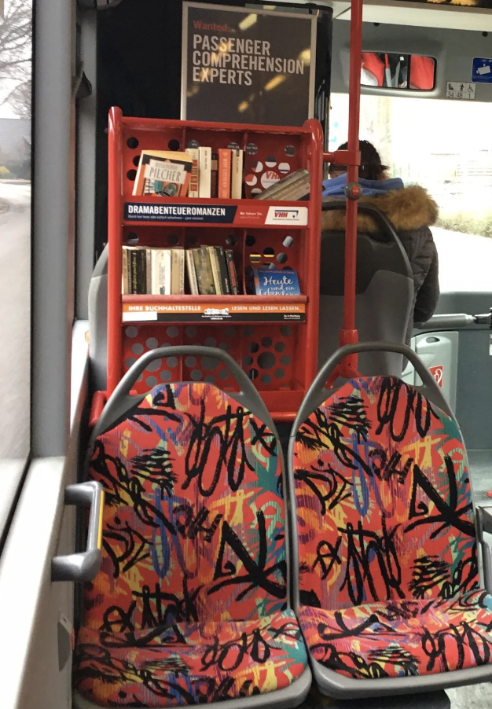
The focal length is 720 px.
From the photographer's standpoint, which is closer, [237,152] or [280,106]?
[237,152]

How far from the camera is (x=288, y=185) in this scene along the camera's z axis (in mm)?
2123

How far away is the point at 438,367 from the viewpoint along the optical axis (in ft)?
13.3

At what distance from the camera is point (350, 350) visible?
1928 millimetres

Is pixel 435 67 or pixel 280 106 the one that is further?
pixel 435 67

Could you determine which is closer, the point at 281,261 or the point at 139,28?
the point at 281,261

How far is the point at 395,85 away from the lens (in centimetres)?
386

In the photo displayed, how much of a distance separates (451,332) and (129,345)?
97.6 inches

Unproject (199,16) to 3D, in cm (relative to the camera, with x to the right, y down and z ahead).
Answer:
(-15, -110, 237)

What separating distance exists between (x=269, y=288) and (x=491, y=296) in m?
2.47

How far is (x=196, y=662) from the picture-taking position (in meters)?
1.58

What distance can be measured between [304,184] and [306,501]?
0.92 meters

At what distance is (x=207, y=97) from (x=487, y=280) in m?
2.42

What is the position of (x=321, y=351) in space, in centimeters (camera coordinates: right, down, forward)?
(27, -1, 256)

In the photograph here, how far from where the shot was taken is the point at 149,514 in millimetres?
1777

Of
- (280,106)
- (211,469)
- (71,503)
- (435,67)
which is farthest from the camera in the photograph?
(435,67)

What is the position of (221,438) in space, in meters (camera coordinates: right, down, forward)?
(-0.06, 0.21, 1.83)

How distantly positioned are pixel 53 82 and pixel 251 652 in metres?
1.27

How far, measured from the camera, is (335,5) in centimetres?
352

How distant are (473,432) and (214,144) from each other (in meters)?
2.85

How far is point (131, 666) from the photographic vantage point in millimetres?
1555

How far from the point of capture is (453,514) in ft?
6.34

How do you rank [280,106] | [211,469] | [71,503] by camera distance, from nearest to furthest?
[71,503] → [211,469] → [280,106]
